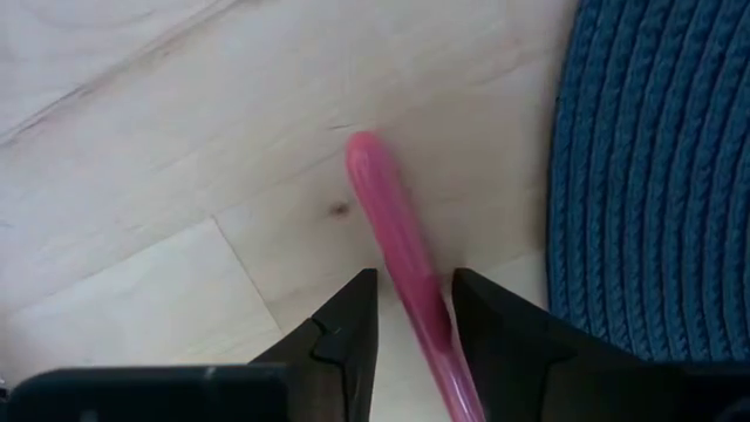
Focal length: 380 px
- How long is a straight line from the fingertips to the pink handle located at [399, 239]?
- approximately 0.6 in
